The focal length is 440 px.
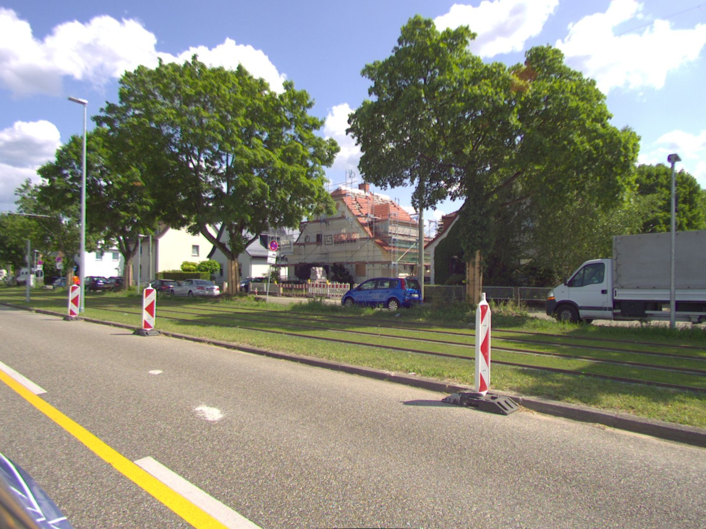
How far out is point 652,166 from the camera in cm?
4061

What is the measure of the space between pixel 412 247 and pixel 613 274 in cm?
2798

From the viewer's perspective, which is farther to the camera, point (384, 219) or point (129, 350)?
point (384, 219)

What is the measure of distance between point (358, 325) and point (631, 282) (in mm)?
8232

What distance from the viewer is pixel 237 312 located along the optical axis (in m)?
20.1

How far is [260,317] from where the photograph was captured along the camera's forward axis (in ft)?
56.3

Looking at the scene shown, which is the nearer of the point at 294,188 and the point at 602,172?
the point at 602,172

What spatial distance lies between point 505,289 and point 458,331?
1224cm

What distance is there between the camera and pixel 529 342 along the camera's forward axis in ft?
33.3

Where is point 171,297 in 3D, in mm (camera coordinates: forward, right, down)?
(29524, -11925, 2096)

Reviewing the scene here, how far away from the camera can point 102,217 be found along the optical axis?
39.1 m

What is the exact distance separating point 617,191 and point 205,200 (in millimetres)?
23872

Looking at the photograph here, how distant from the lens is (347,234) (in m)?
38.6

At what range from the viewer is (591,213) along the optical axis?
939 inches

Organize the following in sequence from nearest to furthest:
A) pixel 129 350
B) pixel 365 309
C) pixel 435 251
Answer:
1. pixel 129 350
2. pixel 365 309
3. pixel 435 251

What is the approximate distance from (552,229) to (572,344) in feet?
40.6

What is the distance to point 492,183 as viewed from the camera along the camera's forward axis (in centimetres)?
1821

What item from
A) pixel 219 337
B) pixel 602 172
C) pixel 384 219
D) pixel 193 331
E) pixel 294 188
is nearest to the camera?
pixel 219 337

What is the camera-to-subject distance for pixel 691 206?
36833 mm

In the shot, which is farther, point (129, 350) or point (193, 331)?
point (193, 331)

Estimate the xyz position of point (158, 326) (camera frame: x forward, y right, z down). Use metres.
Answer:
(13.09, -5.67, 1.76)

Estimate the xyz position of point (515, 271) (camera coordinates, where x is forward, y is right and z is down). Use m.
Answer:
(25.27, 9.46, 0.40)

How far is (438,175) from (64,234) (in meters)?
45.1
